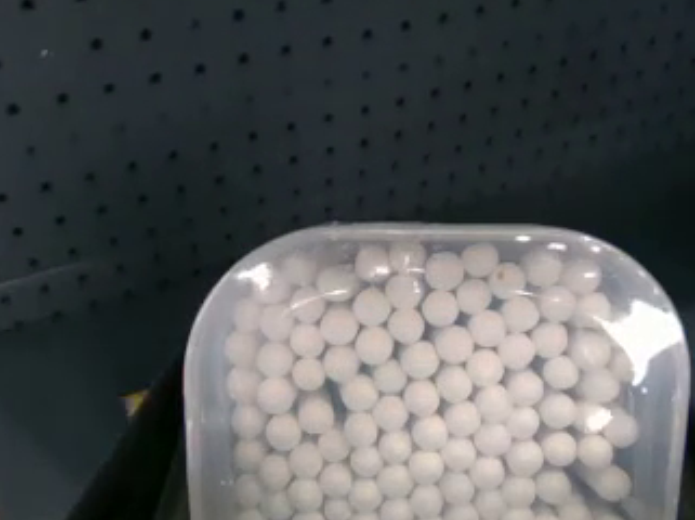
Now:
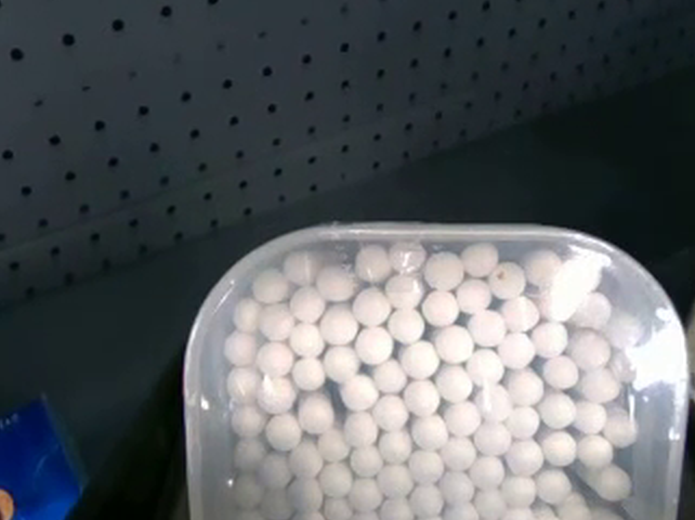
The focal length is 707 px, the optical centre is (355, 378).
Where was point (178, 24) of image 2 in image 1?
[520, 14]
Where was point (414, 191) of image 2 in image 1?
[642, 181]
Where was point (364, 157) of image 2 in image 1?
[605, 148]
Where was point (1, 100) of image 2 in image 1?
[379, 63]
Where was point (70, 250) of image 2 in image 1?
[372, 203]
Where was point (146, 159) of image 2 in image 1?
[454, 128]
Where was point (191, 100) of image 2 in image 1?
[504, 80]
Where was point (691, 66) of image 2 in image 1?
out of view
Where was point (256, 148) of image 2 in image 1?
[533, 129]
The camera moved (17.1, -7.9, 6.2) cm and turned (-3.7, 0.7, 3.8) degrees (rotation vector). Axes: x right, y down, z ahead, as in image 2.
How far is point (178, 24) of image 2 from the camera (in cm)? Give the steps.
Match in image 1: (520, 14)
Lens distortion: small
Without the rotation = (520, 14) rotated by (3.7, -0.7, -3.8) degrees = (490, -55)
Shift in x = 490 - 178 = 312 px
Pixels from centre = 490 - 355 = 135 px
Depth = (focal length × move right - pixels from centre × move ahead) / shift = (707 × 17.1 - 135 × 6.2) / 312 = (12089.7 - 837) / 312 = 11252.7 / 312 = 36.1 cm
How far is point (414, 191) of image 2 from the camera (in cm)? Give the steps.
Match in image 1: (642, 181)
Lens distortion: small
Without the rotation = (642, 181) rotated by (3.7, -0.7, -3.8) degrees = (623, 113)
Shift in x = 623 - 414 = 209 px
Pixels from centre = 623 - 355 = 268 px
Depth = (focal length × move right - pixels from centre × move ahead) / shift = (707 × 17.1 - 268 × 6.2) / 209 = (12089.7 - 1661.6) / 209 = 10428.1 / 209 = 49.9 cm
